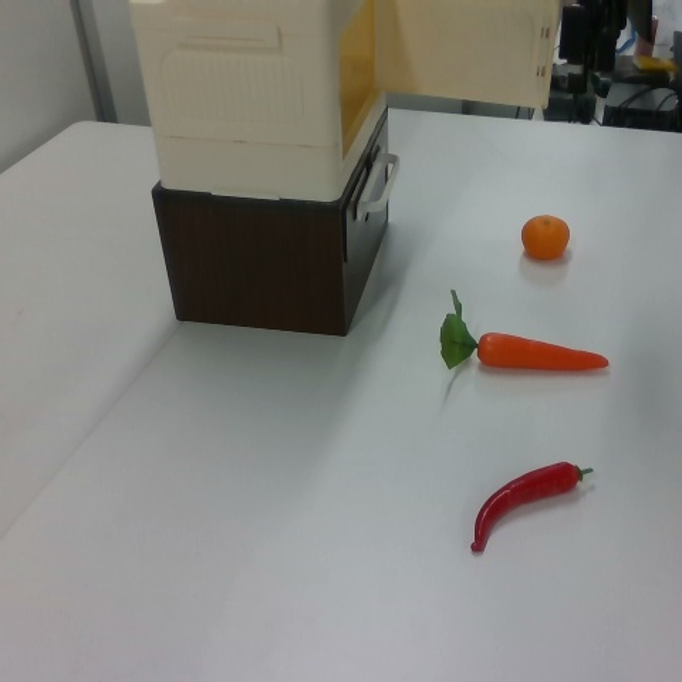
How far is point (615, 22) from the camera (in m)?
1.037
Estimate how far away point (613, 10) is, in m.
1.017
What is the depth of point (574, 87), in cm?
102.2
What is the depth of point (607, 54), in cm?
108.1
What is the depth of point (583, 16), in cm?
96.2
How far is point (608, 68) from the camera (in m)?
1.089
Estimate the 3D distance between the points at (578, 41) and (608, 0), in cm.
8.6
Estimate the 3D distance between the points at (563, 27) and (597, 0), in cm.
5.4
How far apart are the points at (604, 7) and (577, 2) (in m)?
0.034
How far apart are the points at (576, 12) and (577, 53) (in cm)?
4.4
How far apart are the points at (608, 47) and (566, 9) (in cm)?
13.0
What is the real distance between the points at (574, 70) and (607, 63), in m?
0.097
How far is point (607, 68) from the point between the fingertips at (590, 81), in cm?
4.4
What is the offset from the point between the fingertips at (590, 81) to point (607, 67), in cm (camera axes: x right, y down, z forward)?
2.8, -2.5, 2.4
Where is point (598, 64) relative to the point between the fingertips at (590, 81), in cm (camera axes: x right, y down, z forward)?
1.8, -3.0, 2.8
